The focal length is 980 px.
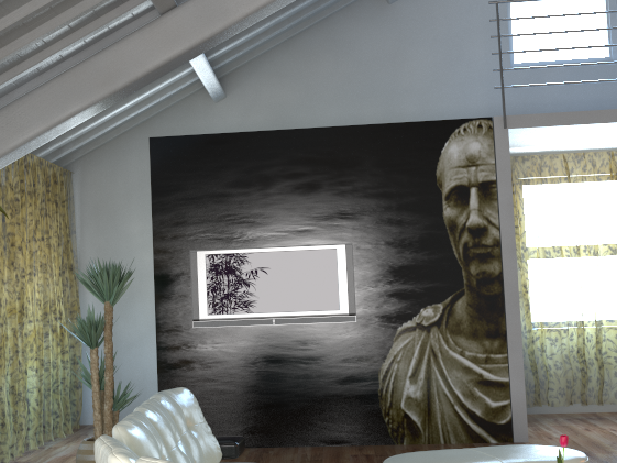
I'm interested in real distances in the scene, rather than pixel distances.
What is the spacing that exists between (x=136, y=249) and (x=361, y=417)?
310 cm

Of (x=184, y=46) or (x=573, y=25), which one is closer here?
(x=184, y=46)

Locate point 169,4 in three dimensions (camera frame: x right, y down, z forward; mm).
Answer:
(-936, -1534, 6519)

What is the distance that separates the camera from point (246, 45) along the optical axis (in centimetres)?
934

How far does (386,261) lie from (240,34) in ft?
8.38

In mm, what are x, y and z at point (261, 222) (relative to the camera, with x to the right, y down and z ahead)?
(-394, -73, 8084)

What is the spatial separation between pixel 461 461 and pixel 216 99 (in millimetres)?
5472

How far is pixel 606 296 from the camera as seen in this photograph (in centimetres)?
1442

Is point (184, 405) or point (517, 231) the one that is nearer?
point (184, 405)

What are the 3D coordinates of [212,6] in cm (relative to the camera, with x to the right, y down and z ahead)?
(-65, -153, 657)

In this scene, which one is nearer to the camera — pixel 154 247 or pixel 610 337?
pixel 154 247

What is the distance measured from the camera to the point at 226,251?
8024mm

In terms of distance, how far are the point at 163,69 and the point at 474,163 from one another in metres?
2.78

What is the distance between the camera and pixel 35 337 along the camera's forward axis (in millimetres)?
18439

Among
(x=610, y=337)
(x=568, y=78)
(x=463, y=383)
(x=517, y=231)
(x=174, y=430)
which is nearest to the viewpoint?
(x=174, y=430)

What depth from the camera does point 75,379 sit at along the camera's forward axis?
1988 cm

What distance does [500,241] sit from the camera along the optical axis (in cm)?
804

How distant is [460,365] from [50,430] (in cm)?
1322

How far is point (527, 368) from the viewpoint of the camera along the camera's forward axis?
46.6 ft

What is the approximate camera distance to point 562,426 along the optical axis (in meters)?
8.76

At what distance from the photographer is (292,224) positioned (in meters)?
8.08

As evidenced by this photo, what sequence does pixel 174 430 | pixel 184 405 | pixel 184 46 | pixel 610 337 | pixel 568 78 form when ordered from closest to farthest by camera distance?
pixel 174 430, pixel 184 405, pixel 184 46, pixel 568 78, pixel 610 337

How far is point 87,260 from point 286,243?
268 centimetres
